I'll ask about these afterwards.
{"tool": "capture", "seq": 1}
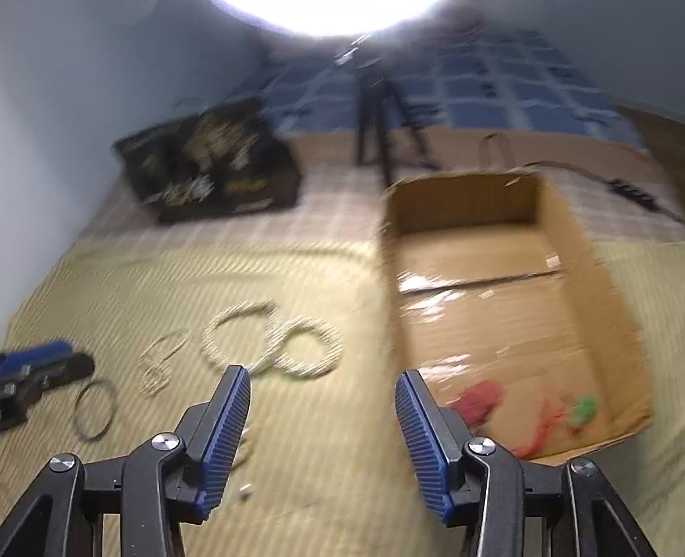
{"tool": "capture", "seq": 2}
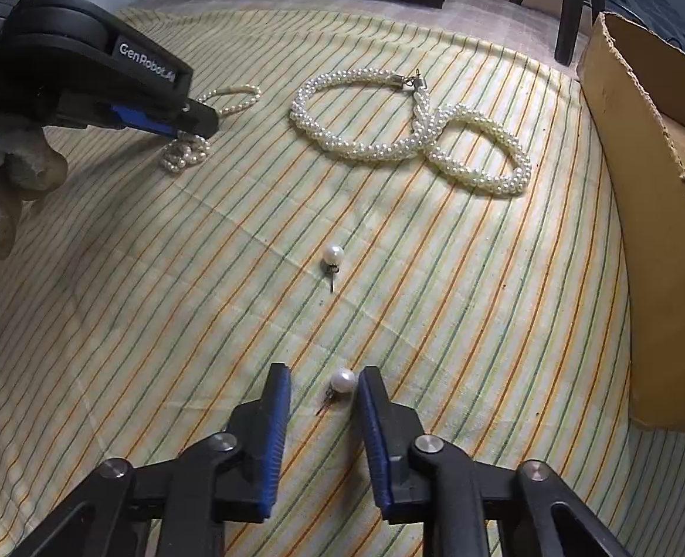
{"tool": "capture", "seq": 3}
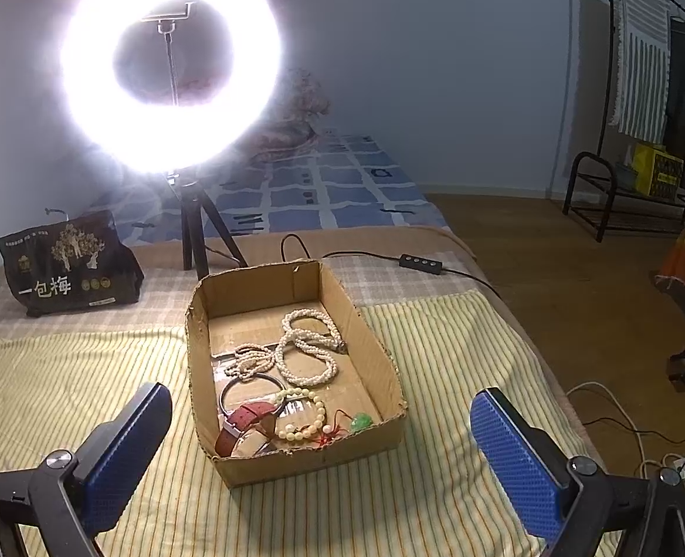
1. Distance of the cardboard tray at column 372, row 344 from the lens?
35.4 cm
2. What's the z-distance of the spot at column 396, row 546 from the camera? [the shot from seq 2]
9.9 cm
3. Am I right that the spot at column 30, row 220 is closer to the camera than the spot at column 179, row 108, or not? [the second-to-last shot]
no
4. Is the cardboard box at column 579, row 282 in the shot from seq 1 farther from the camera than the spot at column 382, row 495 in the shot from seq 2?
yes
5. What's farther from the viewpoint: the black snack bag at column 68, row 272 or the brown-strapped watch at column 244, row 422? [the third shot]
the black snack bag
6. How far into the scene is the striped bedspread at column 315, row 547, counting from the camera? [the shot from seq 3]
22.7 cm
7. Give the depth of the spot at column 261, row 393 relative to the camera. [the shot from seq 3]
35.8 cm
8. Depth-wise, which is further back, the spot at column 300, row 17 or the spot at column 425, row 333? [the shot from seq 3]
the spot at column 300, row 17
